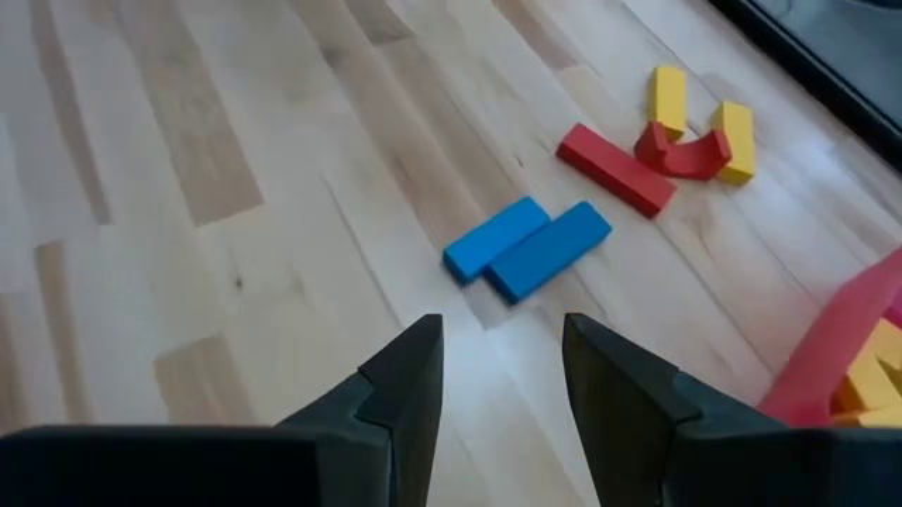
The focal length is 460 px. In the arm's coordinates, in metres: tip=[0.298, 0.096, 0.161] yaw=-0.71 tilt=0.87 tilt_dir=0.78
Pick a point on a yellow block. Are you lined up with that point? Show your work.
Yellow block: pixel (668, 78)
Spot straight below the gripper: (449, 434)
Offset right in the picture ≈ 0.186 m
Offset up in the picture ≈ 0.290 m
Picture right, in the arm's axes = (cos(yaw), sin(yaw)) = (cos(-0.71), sin(-0.71)) = (0.758, -0.652)
Picture up, in the arm's axes = (-sin(yaw), cos(yaw)) = (0.652, 0.758)
Move = offset right × picture right + offset up × picture up = 0.186 × (0.758, -0.652) + 0.290 × (0.652, 0.758) = (0.330, 0.099) m
New position = tip + move = (0.298, 0.096) + (0.330, 0.099) = (0.628, 0.195) m
Length of the move = √(0.330² + 0.099²) = 0.345 m
Lined up (within 0.02 m)? 0.345 ≥ 0.02, so no
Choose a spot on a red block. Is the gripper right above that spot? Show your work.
Red block: pixel (587, 152)
Spot straight below the gripper: (449, 434)
Offset right in the picture ≈ 0.100 m
Offset up in the picture ≈ 0.198 m
Picture right, in the arm's axes = (cos(yaw), sin(yaw)) = (cos(-0.71), sin(-0.71)) = (0.758, -0.652)
Picture up, in the arm's axes = (-sin(yaw), cos(yaw)) = (0.652, 0.758)
Move = offset right × picture right + offset up × picture up = 0.100 × (0.758, -0.652) + 0.198 × (0.652, 0.758) = (0.205, 0.085) m
New position = tip + move = (0.298, 0.096) + (0.205, 0.085) = (0.503, 0.181) m
Length of the move = √(0.205² + 0.085²) = 0.222 m
Lined up (within 0.02 m)? 0.222 ≥ 0.02, so no
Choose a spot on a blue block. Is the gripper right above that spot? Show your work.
Blue block: pixel (522, 218)
Spot straight below the gripper: (449, 434)
Offset right in the picture ≈ 0.046 m
Offset up in the picture ≈ 0.135 m
Picture right, in the arm's axes = (cos(yaw), sin(yaw)) = (cos(-0.71), sin(-0.71)) = (0.758, -0.652)
Picture up, in the arm's axes = (-sin(yaw), cos(yaw)) = (0.652, 0.758)
Move = offset right × picture right + offset up × picture up = 0.046 × (0.758, -0.652) + 0.135 × (0.652, 0.758) = (0.123, 0.072) m
New position = tip + move = (0.298, 0.096) + (0.123, 0.072) = (0.421, 0.168) m
Length of the move = √(0.123² + 0.072²) = 0.143 m
Lined up (within 0.02 m)? 0.143 ≥ 0.02, so no
